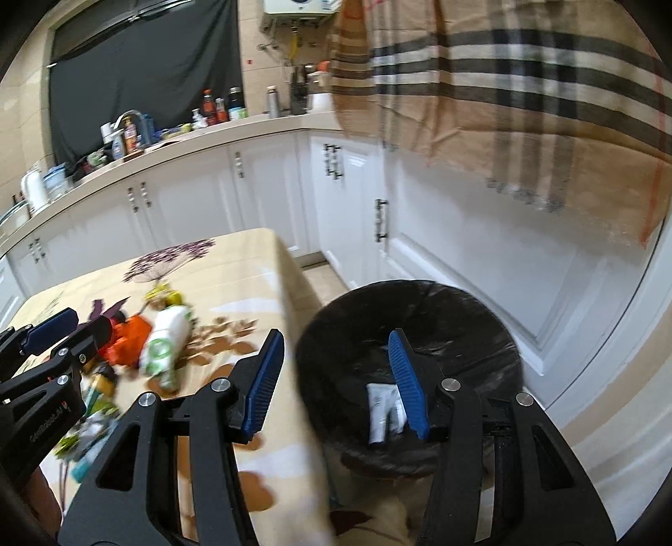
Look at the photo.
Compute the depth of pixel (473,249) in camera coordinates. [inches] 15.5 in
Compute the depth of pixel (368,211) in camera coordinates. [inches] 28.2 in
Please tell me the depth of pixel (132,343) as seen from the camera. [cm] 17.0 cm
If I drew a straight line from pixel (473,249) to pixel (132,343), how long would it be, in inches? 18.9 in
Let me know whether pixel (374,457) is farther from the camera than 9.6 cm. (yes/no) yes
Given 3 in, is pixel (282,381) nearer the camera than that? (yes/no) no
